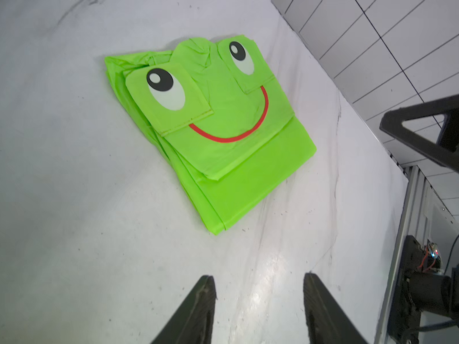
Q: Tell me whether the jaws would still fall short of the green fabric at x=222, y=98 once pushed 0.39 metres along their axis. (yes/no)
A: No.
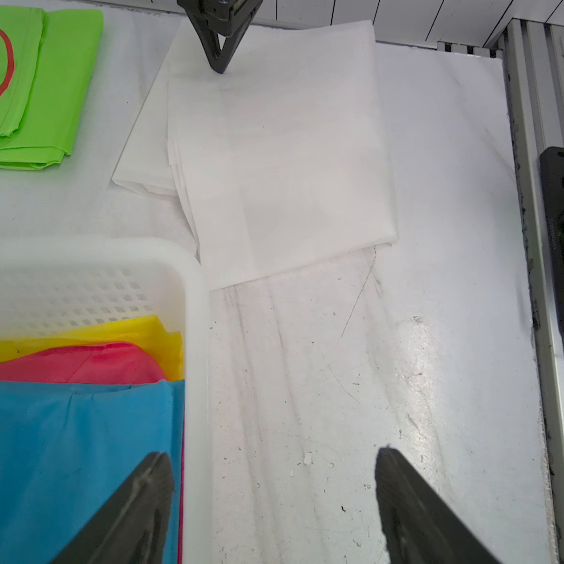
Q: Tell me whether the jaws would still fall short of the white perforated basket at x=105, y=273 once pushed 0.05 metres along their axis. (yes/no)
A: Yes.
